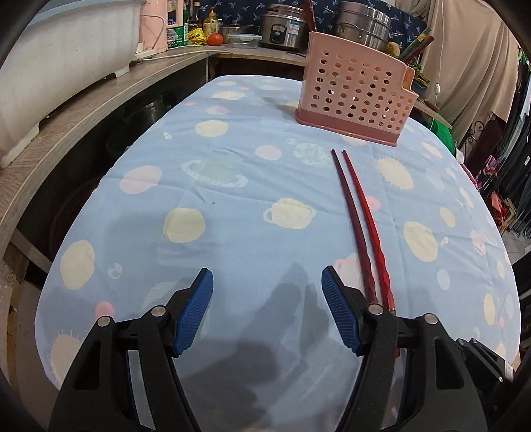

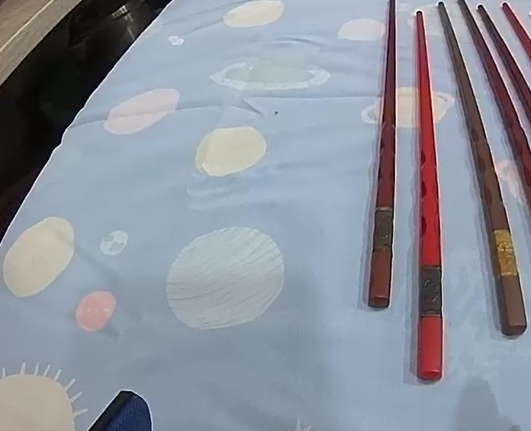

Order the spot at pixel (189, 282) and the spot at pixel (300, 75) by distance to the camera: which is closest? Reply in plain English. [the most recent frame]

Of the spot at pixel (300, 75) and the spot at pixel (189, 282), the one nearer the lens is the spot at pixel (189, 282).

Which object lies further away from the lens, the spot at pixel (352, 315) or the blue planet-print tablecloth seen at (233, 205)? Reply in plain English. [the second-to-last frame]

As for the spot at pixel (352, 315) and the blue planet-print tablecloth seen at (233, 205), the farther away is the blue planet-print tablecloth seen at (233, 205).

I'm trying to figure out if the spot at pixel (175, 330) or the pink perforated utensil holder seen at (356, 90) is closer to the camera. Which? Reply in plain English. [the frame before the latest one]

Of the spot at pixel (175, 330) and the pink perforated utensil holder seen at (356, 90), the camera is closer to the spot at pixel (175, 330).

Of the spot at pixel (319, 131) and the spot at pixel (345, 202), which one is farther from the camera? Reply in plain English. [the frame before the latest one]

For the spot at pixel (345, 202) versus the spot at pixel (319, 131), the deeper object is the spot at pixel (319, 131).

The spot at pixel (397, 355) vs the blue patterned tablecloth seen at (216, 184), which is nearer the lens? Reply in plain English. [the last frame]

Of the spot at pixel (397, 355) and the blue patterned tablecloth seen at (216, 184), the one in front from the camera's view is the spot at pixel (397, 355).

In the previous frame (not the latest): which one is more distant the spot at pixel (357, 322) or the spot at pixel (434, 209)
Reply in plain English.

Between the spot at pixel (434, 209) and the spot at pixel (357, 322), the one that lies farther from the camera is the spot at pixel (434, 209).

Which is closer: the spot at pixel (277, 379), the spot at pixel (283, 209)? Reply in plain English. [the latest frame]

Of the spot at pixel (283, 209) and the spot at pixel (277, 379), the one nearer the lens is the spot at pixel (277, 379).

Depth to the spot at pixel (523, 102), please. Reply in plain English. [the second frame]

The camera is separated from the spot at pixel (523, 102) by 8.0 in.

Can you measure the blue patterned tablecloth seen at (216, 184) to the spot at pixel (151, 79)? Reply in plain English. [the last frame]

The segment joining the blue patterned tablecloth seen at (216, 184) and the spot at pixel (151, 79) has a length of 5.0 in.

